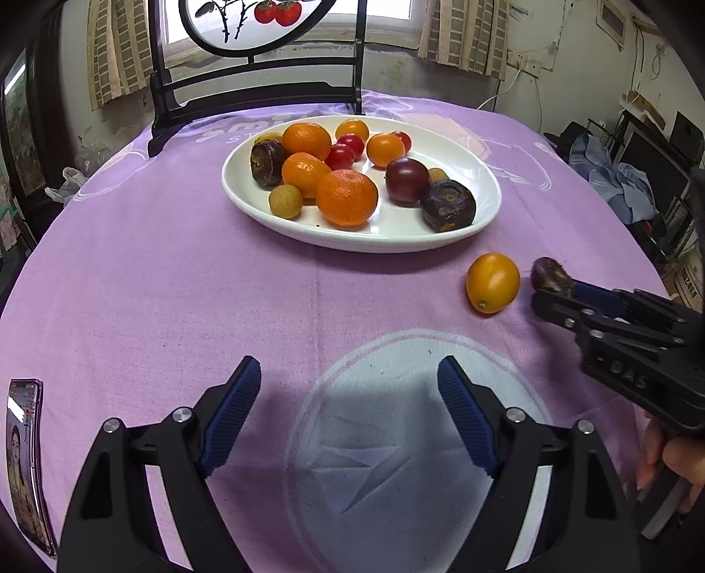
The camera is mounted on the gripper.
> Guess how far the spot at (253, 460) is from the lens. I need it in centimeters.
10.7 centimeters.
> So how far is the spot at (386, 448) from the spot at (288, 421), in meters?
0.050 meters.
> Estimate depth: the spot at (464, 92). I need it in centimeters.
81.4 centimeters.
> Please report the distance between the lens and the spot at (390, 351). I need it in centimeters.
14.7 centimeters.
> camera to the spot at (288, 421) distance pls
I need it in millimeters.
121 millimeters.
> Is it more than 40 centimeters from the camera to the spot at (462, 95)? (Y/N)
Y.
